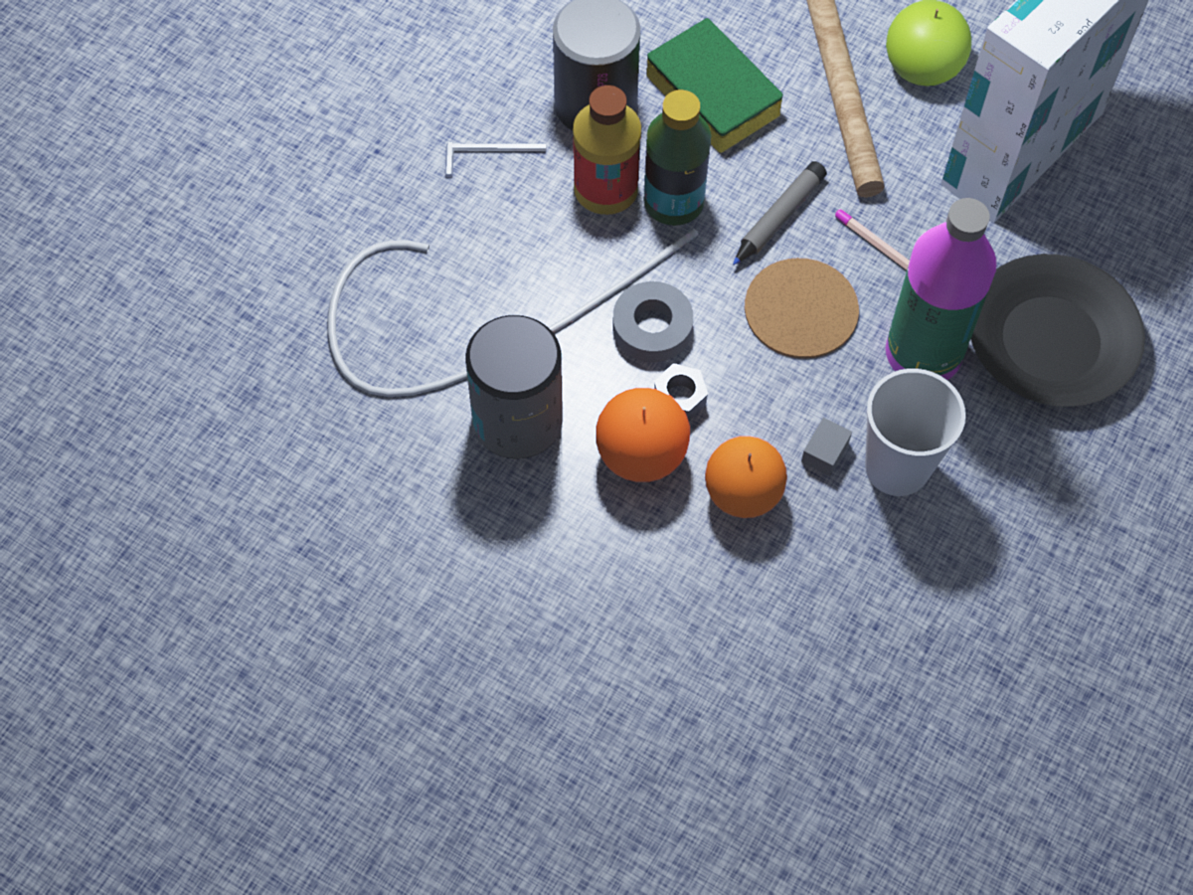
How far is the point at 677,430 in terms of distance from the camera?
4.786 feet

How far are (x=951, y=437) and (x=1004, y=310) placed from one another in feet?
0.600

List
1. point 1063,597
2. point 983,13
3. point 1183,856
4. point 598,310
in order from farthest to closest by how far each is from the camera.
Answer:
point 983,13 > point 598,310 > point 1063,597 > point 1183,856

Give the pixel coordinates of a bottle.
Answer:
(606, 152)

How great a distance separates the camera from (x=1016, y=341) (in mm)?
1560

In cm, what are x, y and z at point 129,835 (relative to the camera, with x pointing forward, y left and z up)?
(137.3, 34.1, -28.4)

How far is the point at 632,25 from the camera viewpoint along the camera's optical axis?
1572 millimetres

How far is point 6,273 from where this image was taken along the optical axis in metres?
1.587

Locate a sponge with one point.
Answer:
(716, 82)

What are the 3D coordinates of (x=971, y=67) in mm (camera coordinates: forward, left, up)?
(1692, -338, 343)

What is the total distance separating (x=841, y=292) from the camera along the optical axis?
1580 mm

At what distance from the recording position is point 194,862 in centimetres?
136.5

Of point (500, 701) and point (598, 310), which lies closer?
point (500, 701)

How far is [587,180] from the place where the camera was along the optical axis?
1.582 m

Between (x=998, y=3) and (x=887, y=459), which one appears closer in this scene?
(x=887, y=459)

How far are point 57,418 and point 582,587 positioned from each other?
17.79 inches

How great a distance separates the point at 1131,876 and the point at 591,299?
2.053ft

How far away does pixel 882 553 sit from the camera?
58.19 inches

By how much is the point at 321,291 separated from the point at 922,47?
55.9 centimetres
